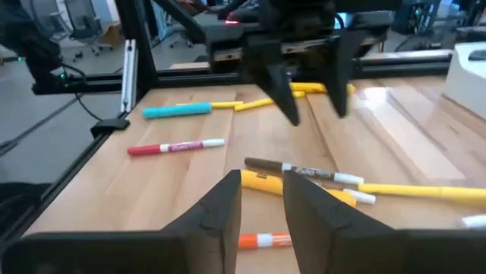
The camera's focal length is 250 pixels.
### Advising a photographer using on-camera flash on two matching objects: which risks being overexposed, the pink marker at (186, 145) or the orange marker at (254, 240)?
The orange marker

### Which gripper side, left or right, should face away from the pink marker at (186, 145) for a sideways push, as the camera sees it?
Right

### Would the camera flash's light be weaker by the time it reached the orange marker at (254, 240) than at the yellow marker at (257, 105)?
No

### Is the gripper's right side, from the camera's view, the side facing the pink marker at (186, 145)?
No

